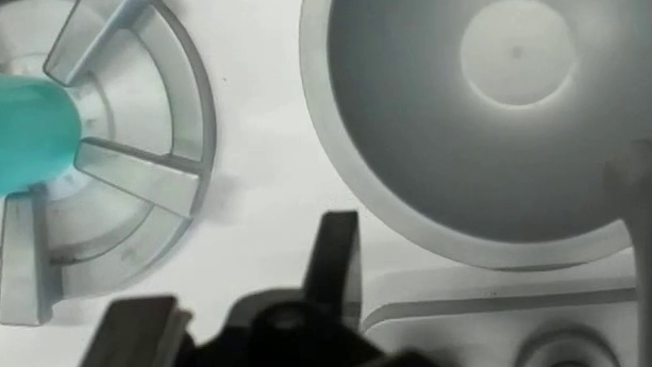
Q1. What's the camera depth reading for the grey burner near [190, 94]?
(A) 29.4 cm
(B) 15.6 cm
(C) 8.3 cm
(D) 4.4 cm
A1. (A) 29.4 cm

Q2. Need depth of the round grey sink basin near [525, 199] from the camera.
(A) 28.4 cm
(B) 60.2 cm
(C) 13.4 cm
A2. (A) 28.4 cm

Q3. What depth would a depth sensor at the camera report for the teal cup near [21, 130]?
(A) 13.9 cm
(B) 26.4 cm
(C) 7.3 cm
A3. (B) 26.4 cm

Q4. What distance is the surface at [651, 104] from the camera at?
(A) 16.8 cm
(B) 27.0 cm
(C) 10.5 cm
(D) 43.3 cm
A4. (B) 27.0 cm

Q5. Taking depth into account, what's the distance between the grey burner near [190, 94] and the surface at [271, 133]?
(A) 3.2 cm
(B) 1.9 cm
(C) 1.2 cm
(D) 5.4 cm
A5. (A) 3.2 cm

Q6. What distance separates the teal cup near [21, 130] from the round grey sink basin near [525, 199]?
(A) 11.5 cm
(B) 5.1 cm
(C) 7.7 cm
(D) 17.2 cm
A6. (D) 17.2 cm

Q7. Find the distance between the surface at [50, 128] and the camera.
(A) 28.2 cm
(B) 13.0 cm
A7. (A) 28.2 cm

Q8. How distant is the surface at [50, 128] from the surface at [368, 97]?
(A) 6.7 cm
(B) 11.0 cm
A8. (B) 11.0 cm

